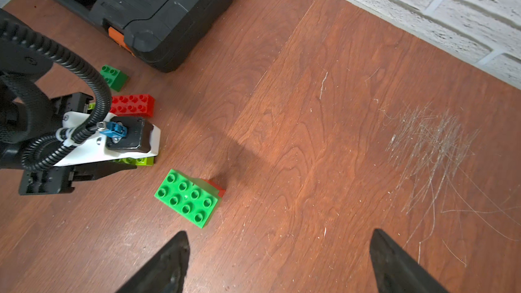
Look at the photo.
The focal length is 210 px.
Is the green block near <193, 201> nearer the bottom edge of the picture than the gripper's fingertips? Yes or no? No
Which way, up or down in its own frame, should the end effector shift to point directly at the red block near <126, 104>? Down
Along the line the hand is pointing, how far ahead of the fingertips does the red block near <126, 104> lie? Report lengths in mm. Approx. 247 mm
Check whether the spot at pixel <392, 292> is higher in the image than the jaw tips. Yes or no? No
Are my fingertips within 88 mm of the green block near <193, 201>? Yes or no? No
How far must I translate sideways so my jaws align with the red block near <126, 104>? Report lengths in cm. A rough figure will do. Left by 25 cm
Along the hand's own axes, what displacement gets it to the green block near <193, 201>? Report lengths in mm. Left by 96 mm / down by 82 mm / forward by 103 mm
